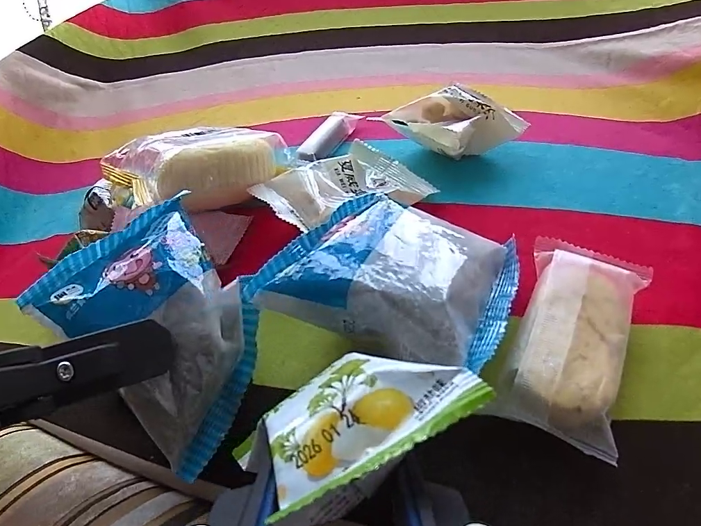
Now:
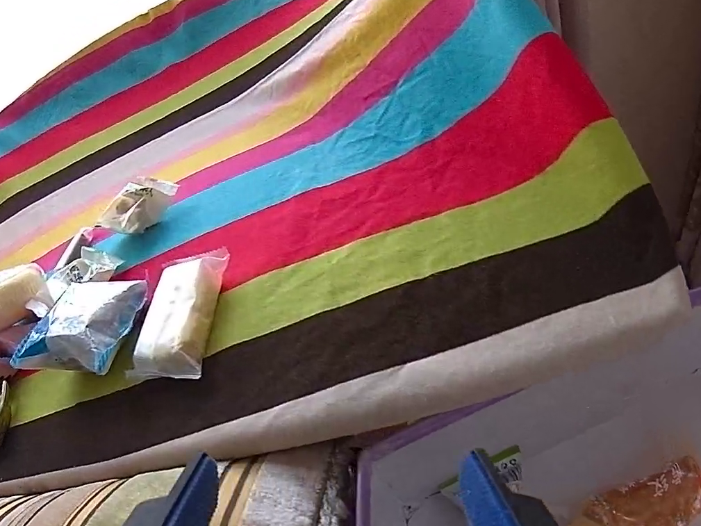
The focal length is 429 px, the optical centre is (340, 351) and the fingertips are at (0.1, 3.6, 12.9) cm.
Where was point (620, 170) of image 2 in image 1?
out of view
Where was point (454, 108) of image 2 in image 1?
out of view
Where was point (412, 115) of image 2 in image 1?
out of view
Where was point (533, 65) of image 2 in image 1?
out of view
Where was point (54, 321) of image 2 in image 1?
[369, 258]
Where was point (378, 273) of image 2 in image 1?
out of view
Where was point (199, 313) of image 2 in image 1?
[624, 359]
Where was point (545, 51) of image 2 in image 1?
out of view
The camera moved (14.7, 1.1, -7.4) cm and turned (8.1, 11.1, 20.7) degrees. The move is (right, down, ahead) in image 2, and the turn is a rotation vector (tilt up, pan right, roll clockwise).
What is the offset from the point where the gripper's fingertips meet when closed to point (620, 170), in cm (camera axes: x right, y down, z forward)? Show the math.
Match in image 1: out of view, so can't triangulate
Depth ≈ 17.6 cm
Right of the camera ≈ 14.7 cm
Down from the camera ≈ -9.5 cm
From the fingertips = (right, down, depth) - fingertips = (14.7, -9.5, 17.6) - (0.1, 3.6, 12.9) = (14.6, -13.1, 4.7) cm
Is that point where the fingertips would close? no
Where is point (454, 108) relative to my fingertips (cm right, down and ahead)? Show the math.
Match in image 1: out of view, so can't triangulate
Depth ≈ 24.9 cm
Right of the camera ≈ 7.7 cm
Down from the camera ≈ -16.5 cm
From the fingertips = (right, down, depth) - fingertips = (7.7, -16.5, 24.9) - (0.1, 3.6, 12.9) = (7.6, -20.1, 12.0) cm
Is that point where the fingertips would close? no
